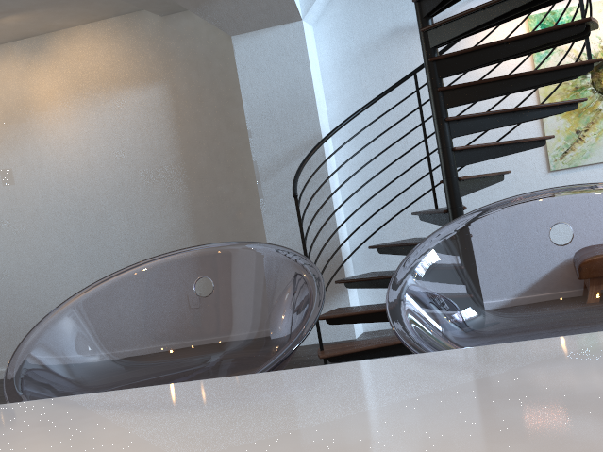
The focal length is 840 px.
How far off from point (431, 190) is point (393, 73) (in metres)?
1.14

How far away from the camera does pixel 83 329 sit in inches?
59.3

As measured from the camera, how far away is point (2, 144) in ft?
25.5

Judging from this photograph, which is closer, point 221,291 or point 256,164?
point 221,291

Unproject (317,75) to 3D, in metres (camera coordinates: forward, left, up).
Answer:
(6.79, -0.13, 1.21)

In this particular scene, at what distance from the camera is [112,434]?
0.82 metres

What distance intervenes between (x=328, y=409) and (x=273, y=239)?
6.02 metres

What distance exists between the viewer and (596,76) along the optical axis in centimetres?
628

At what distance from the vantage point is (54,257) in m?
7.69

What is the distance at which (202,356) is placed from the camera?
153cm

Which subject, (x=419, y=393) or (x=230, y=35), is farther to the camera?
(x=230, y=35)

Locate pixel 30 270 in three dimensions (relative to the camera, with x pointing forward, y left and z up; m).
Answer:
(7.77, 2.47, -0.41)

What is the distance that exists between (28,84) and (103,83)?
731 millimetres

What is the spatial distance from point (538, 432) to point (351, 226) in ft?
20.7

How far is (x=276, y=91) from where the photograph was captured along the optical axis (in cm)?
670

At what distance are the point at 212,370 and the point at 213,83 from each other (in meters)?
5.89

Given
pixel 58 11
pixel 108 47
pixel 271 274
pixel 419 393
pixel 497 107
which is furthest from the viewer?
pixel 108 47

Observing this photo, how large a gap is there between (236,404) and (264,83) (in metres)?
6.01

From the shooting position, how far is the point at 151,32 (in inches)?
287

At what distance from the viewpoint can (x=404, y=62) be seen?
22.0 ft

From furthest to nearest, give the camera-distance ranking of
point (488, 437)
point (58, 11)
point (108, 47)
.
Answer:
point (108, 47), point (58, 11), point (488, 437)

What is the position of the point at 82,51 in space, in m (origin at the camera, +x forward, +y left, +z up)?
(7.48, 1.90, 1.52)

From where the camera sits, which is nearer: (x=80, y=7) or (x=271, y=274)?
(x=271, y=274)
